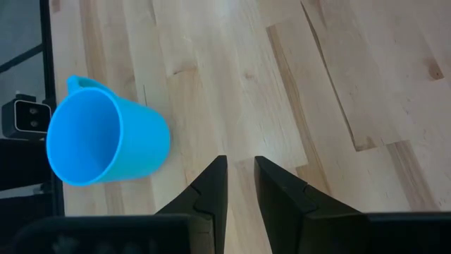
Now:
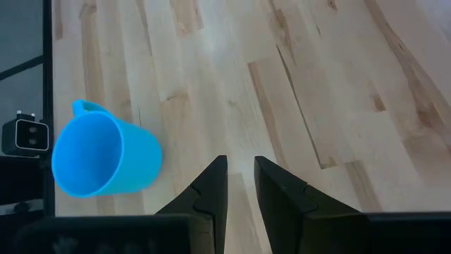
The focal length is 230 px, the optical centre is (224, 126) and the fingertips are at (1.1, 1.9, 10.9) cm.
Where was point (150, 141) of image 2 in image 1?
[155, 121]
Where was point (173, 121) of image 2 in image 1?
[182, 99]
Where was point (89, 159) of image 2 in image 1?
[90, 142]
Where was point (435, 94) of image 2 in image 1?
out of view
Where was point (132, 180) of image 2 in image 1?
[135, 165]
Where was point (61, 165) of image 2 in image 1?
[56, 150]
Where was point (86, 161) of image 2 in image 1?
[86, 145]
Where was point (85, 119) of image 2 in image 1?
[80, 97]
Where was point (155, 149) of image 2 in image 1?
[162, 130]
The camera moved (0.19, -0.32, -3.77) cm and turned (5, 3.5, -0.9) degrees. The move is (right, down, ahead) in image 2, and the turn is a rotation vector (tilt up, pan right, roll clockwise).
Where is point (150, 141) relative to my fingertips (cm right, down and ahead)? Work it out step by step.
Same point in image 1: (155, 121)
Lens distortion: small, but the point shifts too little to triangulate reliably
Depth by eye: about 27.4 cm
Right of the camera = (x - centre x) * depth / focal length = (150 - 224) * 27.4 / 230 = -8.8 cm
Down from the camera = (y - centre y) * depth / focal length = (141 - 126) * 27.4 / 230 = 1.8 cm
From the fingertips = (right, down, depth) - fingertips = (-8.8, 1.8, 27.4) - (1.1, 1.9, 10.9) = (-9.9, -0.1, 16.5) cm
Would closing now pinch that exact spot? no
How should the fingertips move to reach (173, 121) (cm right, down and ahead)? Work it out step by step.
Same point in image 1: (182, 99)
Lens distortion: small
Corrected for the turn = (182, 99) rotated by (-5, -3.5, 0.9) degrees = (168, 118)
Parallax in x = 168 - 173 = -5 px, too small to triangulate
Depth by eye: about 31.1 cm
Right of the camera = (x - centre x) * depth / focal length = (173 - 224) * 31.1 / 230 = -6.9 cm
Down from the camera = (y - centre y) * depth / focal length = (121 - 126) * 31.1 / 230 = -0.7 cm
From the fingertips = (right, down, depth) - fingertips = (-6.9, -0.7, 31.1) - (1.1, 1.9, 10.9) = (-8.0, -2.6, 20.2) cm
Would closing now pinch that exact spot? no
